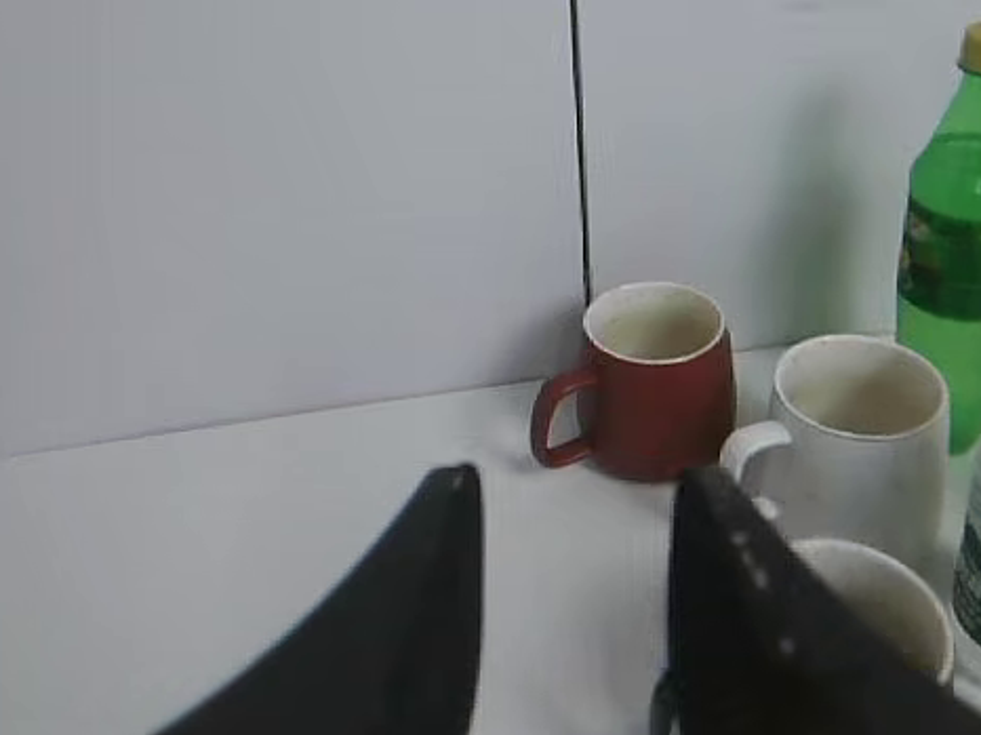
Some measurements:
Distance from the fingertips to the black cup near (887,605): 341 mm.
